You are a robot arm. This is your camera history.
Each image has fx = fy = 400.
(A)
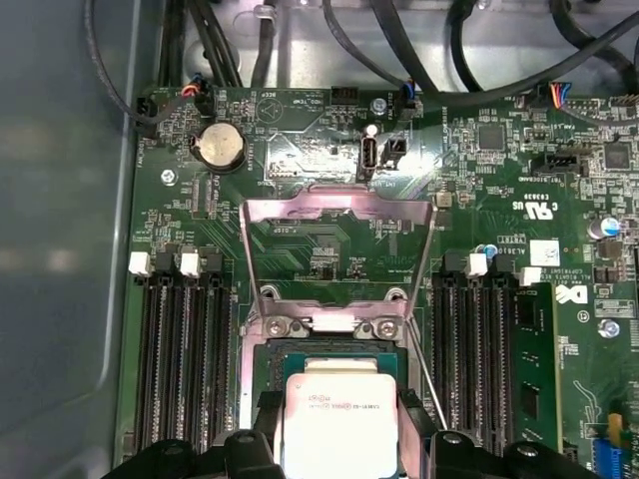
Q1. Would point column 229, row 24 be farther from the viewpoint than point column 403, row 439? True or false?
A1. true

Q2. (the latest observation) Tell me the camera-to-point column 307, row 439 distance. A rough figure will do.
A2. approximately 15 centimeters

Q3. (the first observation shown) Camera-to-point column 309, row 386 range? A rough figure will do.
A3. approximately 15 centimeters

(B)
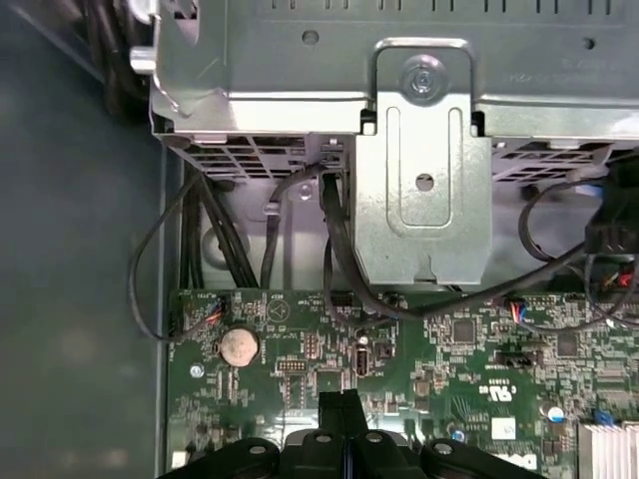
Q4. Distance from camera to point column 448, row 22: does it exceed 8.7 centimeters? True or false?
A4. true

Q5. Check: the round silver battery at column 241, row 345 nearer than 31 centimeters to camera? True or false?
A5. true

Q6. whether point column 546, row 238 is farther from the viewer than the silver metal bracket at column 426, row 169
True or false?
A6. true

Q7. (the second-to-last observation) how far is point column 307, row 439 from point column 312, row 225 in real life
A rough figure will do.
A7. approximately 9 centimeters

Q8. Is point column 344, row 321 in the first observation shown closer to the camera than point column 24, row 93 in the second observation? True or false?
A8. false

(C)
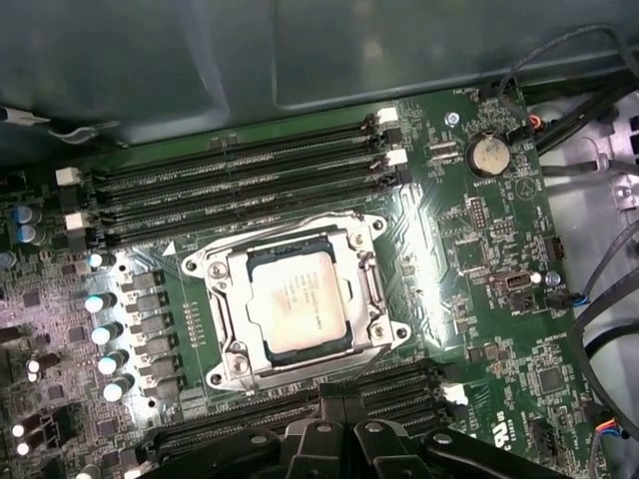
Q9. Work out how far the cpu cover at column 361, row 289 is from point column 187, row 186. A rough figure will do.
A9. approximately 10 centimeters

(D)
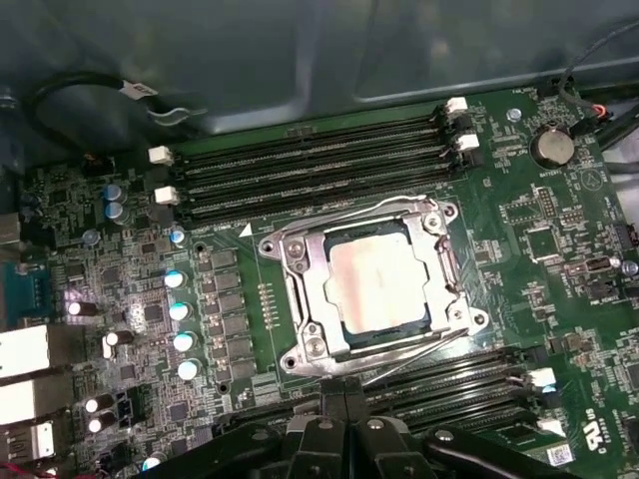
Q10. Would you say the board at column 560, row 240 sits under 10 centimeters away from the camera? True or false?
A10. false

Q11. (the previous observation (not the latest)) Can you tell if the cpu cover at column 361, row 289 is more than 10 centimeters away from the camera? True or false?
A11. true

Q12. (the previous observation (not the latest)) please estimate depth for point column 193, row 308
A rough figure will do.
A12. approximately 19 centimeters

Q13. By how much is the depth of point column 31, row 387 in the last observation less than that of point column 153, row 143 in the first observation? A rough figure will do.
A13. 3 centimeters

